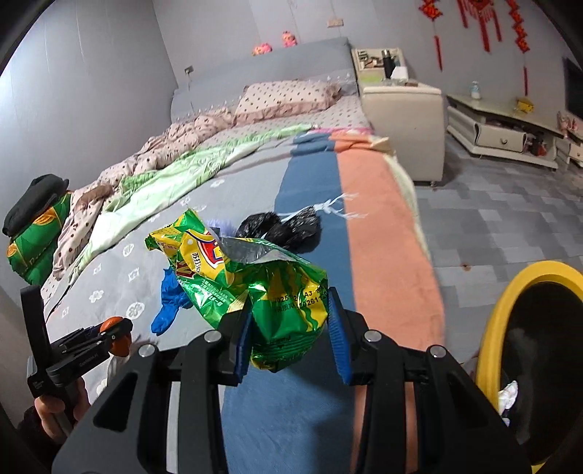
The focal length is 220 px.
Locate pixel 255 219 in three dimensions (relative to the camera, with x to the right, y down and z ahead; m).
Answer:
(-0.056, -0.027, 0.335)

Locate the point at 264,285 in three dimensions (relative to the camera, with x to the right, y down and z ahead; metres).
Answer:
(-0.014, 0.023, 0.105)

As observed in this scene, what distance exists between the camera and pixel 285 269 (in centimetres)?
11.3

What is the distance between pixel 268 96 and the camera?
146.5cm

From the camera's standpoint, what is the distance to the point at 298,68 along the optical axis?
1.54 meters

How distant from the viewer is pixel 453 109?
1.47 m

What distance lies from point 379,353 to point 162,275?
412 mm

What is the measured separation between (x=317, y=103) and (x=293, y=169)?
1.07 metres

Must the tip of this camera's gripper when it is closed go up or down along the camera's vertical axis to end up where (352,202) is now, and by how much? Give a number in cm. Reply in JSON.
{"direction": "up", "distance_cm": 9.4}

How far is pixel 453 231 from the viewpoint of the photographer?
2.921 feet

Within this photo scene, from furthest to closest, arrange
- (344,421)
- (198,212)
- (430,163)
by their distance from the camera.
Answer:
(430,163) > (198,212) > (344,421)

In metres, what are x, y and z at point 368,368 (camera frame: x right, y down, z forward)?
(0.025, 0.043, 0.061)

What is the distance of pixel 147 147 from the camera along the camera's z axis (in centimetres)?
152.3

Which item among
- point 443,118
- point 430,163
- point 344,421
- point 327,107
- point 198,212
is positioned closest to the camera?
point 344,421

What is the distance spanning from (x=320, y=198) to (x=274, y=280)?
0.31 meters

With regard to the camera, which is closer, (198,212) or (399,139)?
(198,212)

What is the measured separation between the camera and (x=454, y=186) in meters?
1.13

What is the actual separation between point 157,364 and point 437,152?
140.0 cm

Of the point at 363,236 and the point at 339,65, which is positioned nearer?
the point at 363,236

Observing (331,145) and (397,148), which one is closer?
(331,145)

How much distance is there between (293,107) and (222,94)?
0.93m

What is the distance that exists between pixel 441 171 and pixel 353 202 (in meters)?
1.12

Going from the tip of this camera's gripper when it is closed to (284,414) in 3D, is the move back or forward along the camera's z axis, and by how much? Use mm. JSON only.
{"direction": "forward", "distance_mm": 22}

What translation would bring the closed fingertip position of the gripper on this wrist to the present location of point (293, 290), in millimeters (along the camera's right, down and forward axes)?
(-1, -10, -21)

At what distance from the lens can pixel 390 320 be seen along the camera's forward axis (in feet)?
0.67

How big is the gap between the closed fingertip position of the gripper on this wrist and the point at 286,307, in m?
0.03

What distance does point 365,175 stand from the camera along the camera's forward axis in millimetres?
417
